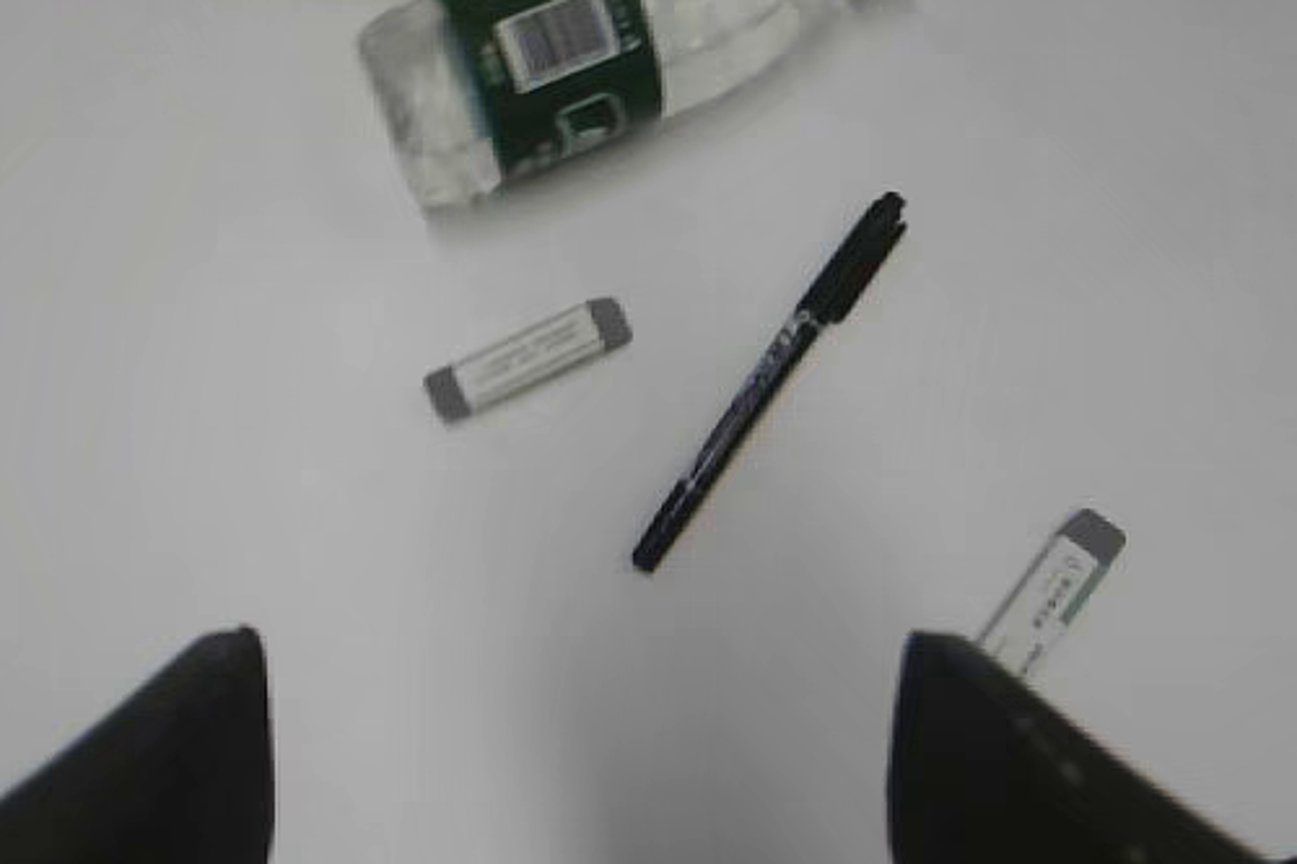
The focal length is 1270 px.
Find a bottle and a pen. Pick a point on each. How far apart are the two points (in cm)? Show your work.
Bottle: pixel (535, 63), depth ≈ 36.2 cm
Pen: pixel (875, 234), depth ≈ 39.6 cm
Offset across the image ≈ 11.4 cm
Depth offset = 39.6 − 36.2 = 3.4 cm
Distance = √(offset across the image² + depth offset²) = √(11.4² + 3.4²) = 11.9 cm
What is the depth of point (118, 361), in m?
0.403
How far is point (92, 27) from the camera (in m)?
0.427
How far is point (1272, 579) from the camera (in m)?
0.382
